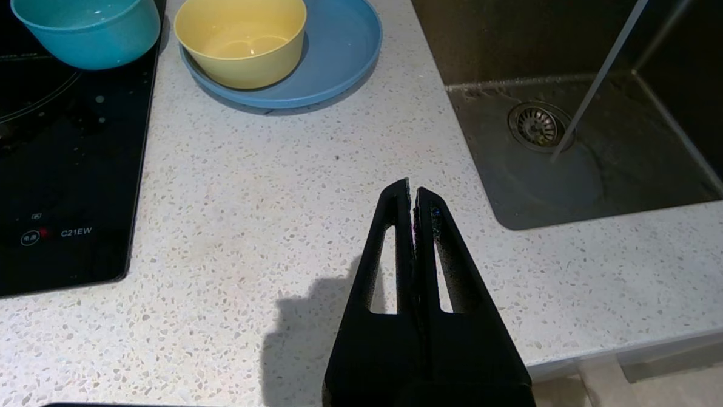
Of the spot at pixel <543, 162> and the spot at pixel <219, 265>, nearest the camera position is the spot at pixel <219, 265>.
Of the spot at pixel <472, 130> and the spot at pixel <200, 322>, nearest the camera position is the spot at pixel <200, 322>.
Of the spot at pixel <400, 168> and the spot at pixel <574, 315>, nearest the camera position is the spot at pixel <574, 315>.
